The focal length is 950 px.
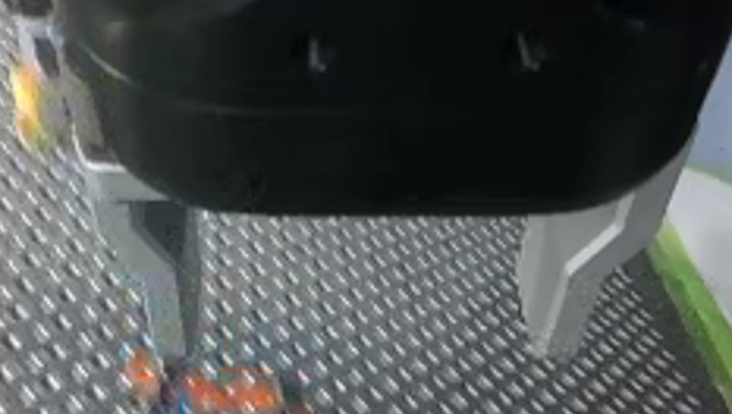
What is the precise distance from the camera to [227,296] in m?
0.504

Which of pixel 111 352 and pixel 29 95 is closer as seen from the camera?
pixel 29 95

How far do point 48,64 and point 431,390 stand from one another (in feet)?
0.906

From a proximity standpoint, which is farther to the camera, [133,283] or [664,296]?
[664,296]

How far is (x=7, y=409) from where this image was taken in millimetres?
384

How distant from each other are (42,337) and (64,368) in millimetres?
24

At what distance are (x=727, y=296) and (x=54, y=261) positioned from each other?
20.36 inches

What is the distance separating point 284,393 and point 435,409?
0.086m

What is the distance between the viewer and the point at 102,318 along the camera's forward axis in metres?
0.451

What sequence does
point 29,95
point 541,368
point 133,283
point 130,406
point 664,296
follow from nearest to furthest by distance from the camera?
point 29,95, point 130,406, point 133,283, point 541,368, point 664,296

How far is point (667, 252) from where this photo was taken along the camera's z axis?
2.532 feet

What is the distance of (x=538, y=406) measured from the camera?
0.538 metres

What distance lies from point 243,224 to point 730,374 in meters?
0.340

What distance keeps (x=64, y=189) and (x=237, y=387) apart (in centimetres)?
16.1

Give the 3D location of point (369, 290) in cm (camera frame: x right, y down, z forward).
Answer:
(0.2, 4.9, 56.6)

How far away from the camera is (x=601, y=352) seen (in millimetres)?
609

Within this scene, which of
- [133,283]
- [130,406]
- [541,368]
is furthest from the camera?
[541,368]

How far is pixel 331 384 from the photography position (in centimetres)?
48.0

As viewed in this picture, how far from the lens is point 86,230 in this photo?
1.643ft

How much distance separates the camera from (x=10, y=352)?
409 mm

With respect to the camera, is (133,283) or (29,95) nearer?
(29,95)

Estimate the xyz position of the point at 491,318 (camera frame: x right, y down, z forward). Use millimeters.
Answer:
(77, 69, 594)

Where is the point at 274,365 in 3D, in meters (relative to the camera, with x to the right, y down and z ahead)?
(-0.046, 0.080, 0.474)
